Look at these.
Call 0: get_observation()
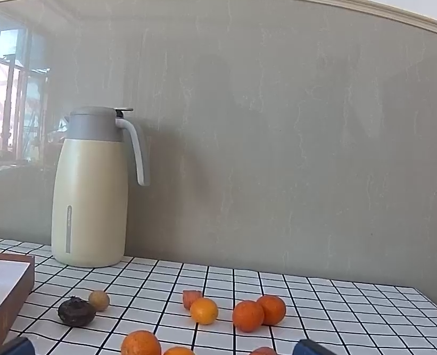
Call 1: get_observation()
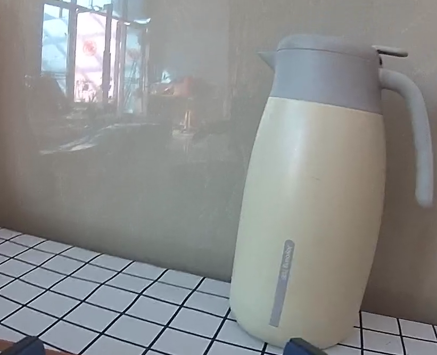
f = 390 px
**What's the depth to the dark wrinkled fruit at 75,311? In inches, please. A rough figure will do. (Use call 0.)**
About 16 inches from the camera.

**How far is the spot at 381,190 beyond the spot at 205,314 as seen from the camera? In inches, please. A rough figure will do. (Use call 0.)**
Something like 12 inches.

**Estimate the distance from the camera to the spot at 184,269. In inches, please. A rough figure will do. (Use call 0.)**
Estimated at 28 inches.

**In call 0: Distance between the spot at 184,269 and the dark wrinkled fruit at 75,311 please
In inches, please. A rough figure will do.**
They're about 12 inches apart.

